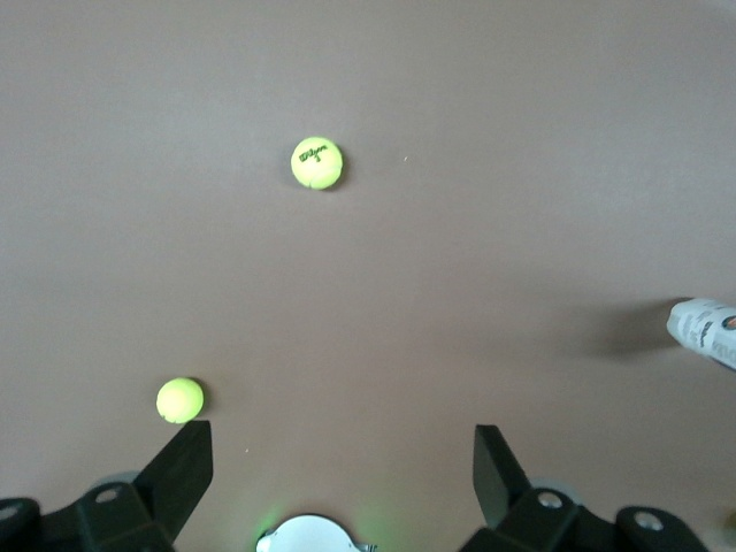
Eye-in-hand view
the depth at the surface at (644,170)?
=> 61.8 cm.
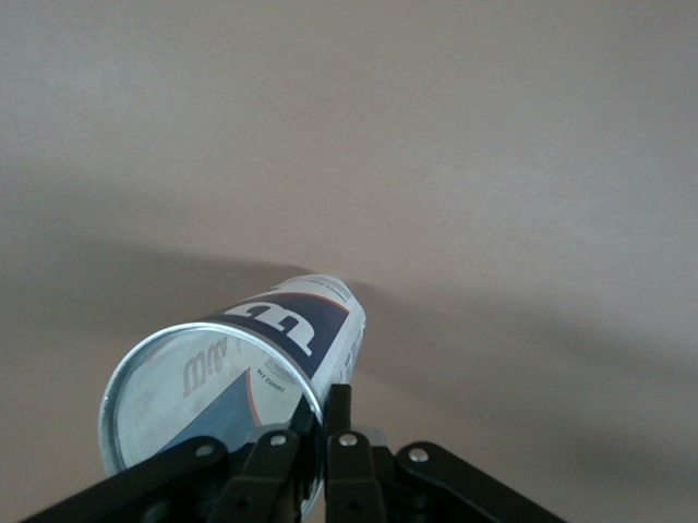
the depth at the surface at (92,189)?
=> 34.0 cm.
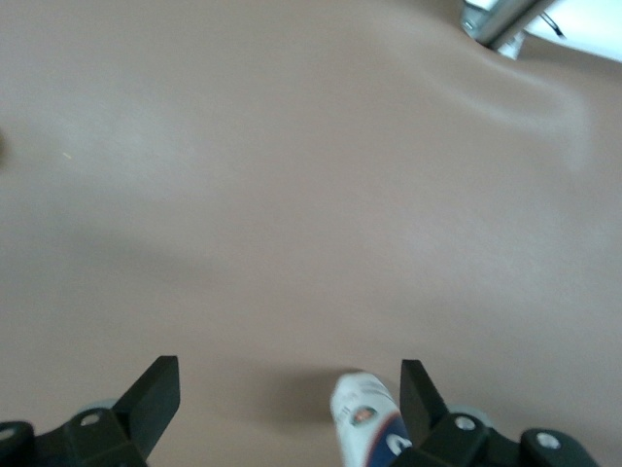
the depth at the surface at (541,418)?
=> 50.3 cm.
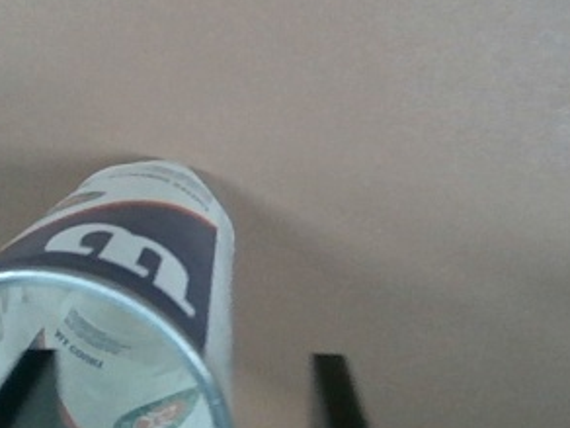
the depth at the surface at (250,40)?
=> 33.3 cm.
